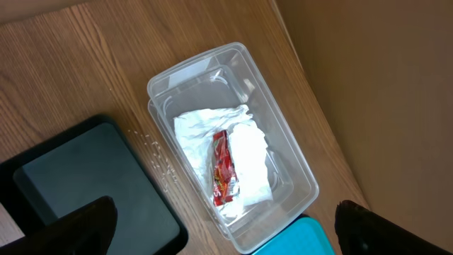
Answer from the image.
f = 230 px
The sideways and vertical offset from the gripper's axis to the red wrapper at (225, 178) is 0.4 cm left and 19.0 cm down.
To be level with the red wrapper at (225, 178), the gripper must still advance 26.1 cm.
